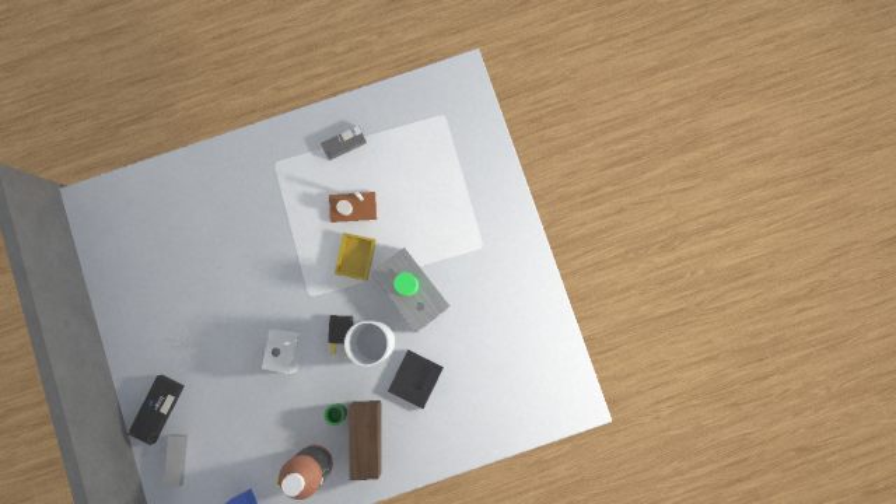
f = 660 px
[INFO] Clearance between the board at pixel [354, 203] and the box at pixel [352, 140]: 0.06 m
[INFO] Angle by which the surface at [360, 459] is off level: 0°
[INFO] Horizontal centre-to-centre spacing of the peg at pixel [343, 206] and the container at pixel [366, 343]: 0.23 m
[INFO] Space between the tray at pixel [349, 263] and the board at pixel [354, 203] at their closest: 0.02 m
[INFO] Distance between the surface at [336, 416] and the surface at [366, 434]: 0.07 m
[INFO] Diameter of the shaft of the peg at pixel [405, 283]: 0.04 m
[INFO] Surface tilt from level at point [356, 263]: 0°
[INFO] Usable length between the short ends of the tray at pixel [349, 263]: 0.06 m
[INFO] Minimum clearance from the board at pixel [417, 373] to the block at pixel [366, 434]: 0.02 m
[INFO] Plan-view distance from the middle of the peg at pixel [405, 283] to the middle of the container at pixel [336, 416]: 0.24 m
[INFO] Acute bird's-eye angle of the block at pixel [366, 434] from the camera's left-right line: 89°
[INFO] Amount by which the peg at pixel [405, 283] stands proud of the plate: 0.05 m
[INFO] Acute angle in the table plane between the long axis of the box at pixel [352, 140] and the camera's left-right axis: 25°
